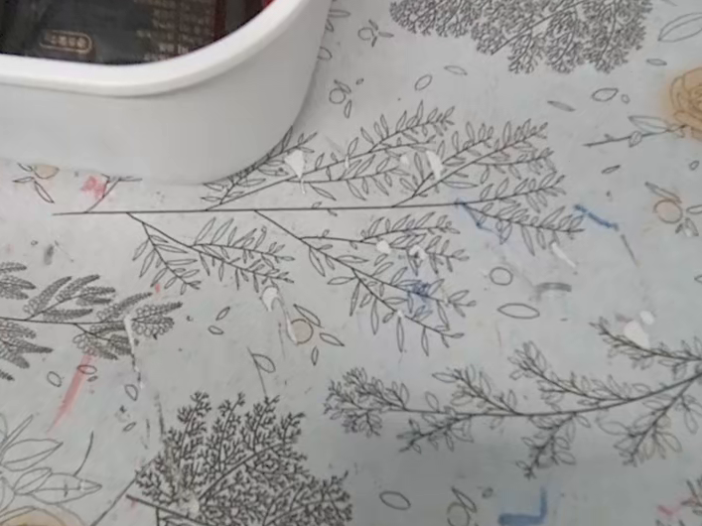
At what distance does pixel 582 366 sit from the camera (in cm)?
19.6

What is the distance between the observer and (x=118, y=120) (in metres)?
0.18

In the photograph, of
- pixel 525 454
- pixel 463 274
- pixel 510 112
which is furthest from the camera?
pixel 510 112

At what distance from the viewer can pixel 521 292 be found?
20.5 cm

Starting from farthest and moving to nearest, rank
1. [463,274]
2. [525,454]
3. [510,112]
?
1. [510,112]
2. [463,274]
3. [525,454]

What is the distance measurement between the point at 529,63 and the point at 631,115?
0.123ft

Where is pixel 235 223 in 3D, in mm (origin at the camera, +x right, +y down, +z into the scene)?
(-39, -12, 216)

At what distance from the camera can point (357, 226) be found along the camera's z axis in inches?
8.48

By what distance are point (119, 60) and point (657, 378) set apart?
175 millimetres

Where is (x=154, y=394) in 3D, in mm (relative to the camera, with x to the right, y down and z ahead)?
(-59, 36, 192)

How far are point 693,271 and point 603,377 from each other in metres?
0.04

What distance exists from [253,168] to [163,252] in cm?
4.1

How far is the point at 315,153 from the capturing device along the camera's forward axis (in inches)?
8.96

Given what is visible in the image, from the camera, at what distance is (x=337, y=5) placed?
255 millimetres

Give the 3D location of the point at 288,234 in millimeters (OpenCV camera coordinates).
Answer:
(-21, -8, 214)

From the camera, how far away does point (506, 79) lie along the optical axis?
23.9cm

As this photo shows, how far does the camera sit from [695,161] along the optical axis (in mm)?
225

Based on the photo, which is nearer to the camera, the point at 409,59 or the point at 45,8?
the point at 45,8

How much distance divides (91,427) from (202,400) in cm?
3.3

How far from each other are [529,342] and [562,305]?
0.60 inches

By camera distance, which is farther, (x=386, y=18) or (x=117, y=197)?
(x=386, y=18)

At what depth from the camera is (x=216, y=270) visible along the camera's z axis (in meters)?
0.21
